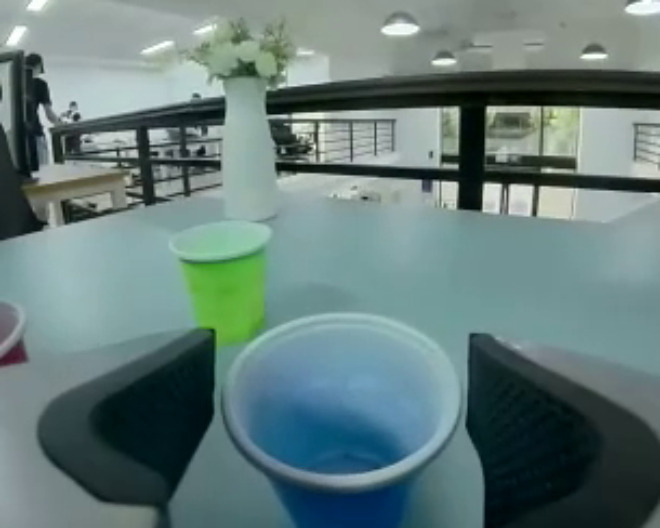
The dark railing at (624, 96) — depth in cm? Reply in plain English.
I'd estimate 47.5 centimeters.

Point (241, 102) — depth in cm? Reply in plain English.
I'd estimate 47.5 centimeters.

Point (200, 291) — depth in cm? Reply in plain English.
I'd estimate 22.9 centimeters.

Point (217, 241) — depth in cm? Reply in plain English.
I'd estimate 25.7 centimeters.

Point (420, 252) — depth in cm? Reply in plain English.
I'd estimate 40.9 centimeters.

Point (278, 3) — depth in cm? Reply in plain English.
I'd estimate 364.1 centimeters.

